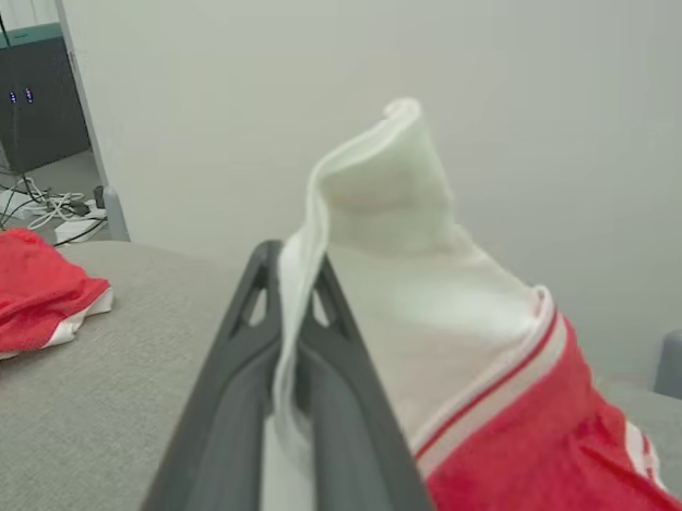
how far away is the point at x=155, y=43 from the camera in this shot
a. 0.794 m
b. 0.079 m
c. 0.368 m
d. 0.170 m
a

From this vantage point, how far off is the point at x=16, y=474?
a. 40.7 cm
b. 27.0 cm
b

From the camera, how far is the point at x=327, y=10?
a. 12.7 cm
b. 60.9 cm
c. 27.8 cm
b

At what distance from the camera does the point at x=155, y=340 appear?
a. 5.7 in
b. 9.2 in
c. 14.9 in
c

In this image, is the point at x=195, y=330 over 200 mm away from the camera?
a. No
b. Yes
b

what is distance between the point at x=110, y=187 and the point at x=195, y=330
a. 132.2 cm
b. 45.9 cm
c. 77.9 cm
c

